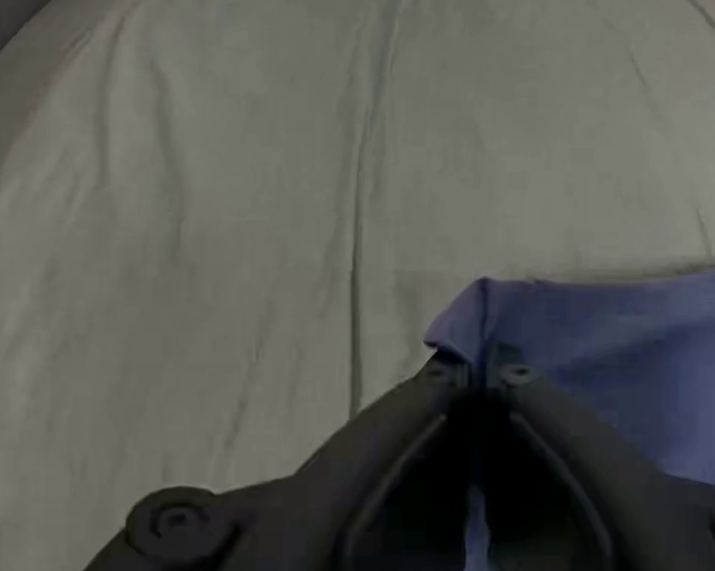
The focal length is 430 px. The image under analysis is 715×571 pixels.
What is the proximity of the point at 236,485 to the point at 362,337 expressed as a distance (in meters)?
0.109

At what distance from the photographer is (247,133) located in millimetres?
323

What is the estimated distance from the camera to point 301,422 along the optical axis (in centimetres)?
22.8

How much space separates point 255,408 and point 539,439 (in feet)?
0.612

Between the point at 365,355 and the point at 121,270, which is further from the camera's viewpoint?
the point at 121,270

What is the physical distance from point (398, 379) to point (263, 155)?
190 millimetres

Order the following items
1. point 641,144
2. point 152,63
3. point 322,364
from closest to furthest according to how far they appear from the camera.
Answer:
point 322,364 < point 641,144 < point 152,63

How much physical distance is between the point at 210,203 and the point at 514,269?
212 millimetres

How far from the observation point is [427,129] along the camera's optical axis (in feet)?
1.034

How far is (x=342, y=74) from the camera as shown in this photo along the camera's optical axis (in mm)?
352

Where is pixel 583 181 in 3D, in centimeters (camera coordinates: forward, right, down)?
(28.3, 17.0, -7.5)

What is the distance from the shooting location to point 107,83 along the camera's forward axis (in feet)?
1.214

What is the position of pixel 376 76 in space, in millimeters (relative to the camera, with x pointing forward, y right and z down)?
(349, 11, -184)

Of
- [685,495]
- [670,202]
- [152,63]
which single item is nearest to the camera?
[685,495]

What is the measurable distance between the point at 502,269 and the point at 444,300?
0.043 metres

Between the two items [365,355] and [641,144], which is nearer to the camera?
[365,355]

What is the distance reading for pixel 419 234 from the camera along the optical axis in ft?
0.895

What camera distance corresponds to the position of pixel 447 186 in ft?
0.947

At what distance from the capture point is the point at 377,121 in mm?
322

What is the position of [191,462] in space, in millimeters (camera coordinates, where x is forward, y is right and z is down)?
(221, -94, 100)

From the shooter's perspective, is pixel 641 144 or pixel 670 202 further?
pixel 641 144

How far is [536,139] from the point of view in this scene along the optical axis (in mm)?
304

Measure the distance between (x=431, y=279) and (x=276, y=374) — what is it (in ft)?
0.351
